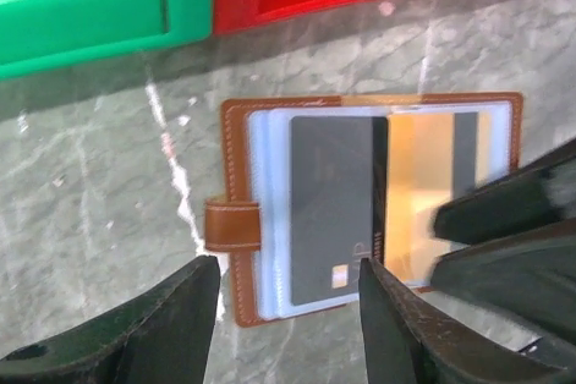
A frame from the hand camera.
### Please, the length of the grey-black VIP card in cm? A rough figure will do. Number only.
8

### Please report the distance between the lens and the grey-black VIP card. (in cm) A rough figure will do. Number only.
22

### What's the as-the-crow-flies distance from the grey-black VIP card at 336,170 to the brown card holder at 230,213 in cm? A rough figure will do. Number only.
5

